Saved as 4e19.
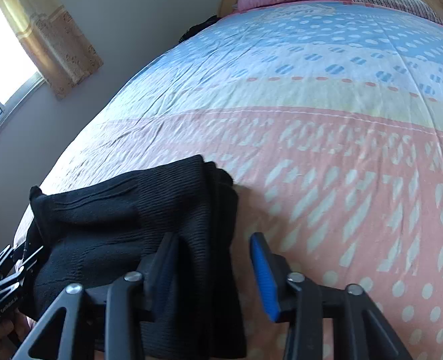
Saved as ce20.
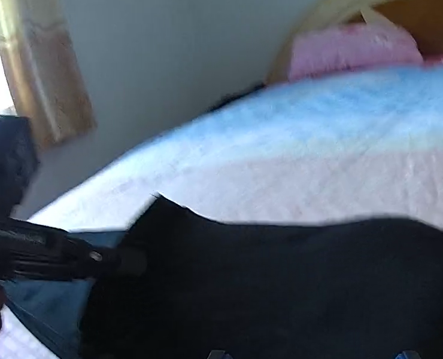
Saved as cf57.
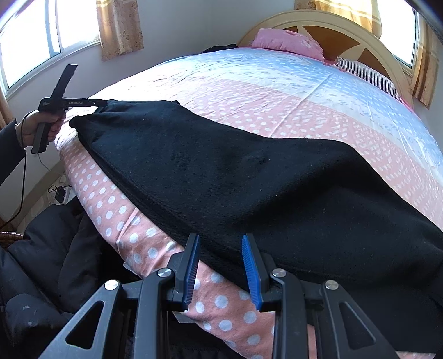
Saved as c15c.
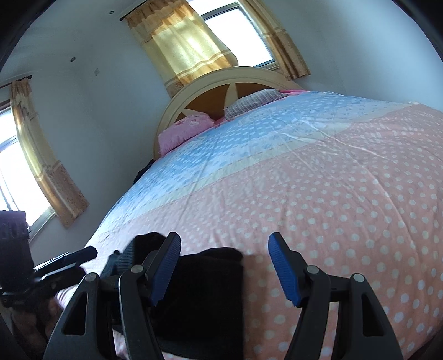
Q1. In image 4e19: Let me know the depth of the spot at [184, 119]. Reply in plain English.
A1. The depth of the spot at [184, 119] is 22.5 centimetres.

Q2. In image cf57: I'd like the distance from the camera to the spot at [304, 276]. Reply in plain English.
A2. The range from the camera to the spot at [304, 276] is 10.3 centimetres.

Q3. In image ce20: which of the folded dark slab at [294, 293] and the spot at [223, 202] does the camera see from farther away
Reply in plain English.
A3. Of the folded dark slab at [294, 293] and the spot at [223, 202], the one with the larger depth is the spot at [223, 202].

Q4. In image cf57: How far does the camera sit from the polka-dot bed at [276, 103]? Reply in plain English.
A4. Seen from the camera, the polka-dot bed at [276, 103] lies at a depth of 33.4 centimetres.

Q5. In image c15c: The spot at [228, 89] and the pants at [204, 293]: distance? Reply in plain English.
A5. As the crow flies, the spot at [228, 89] to the pants at [204, 293] is 179.2 centimetres.

